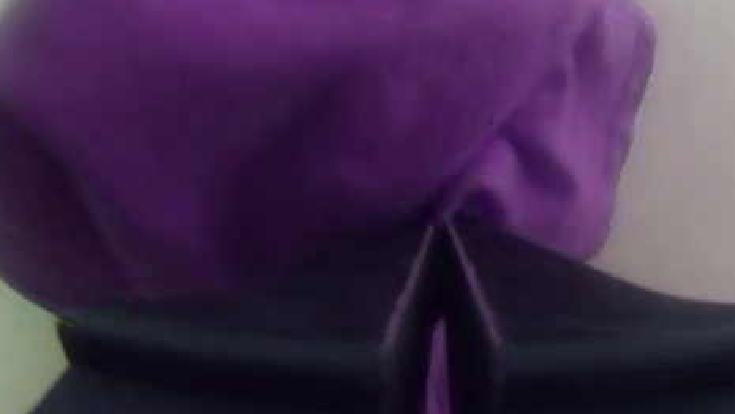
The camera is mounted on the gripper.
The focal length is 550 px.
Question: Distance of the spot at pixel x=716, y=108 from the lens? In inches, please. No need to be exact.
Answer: ~9 inches.

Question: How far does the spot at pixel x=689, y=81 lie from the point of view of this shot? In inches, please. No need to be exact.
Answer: ~9 inches.

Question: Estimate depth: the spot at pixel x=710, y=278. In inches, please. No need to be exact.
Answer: ~9 inches.

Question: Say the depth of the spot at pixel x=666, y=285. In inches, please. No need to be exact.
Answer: ~9 inches.

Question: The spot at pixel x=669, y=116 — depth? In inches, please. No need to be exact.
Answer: ~9 inches.

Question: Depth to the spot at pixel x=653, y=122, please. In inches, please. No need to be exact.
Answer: ~9 inches.

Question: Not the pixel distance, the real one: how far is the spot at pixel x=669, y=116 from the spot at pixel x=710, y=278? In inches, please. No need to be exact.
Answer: ~3 inches.

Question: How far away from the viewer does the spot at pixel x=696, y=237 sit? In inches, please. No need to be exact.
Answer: ~9 inches.

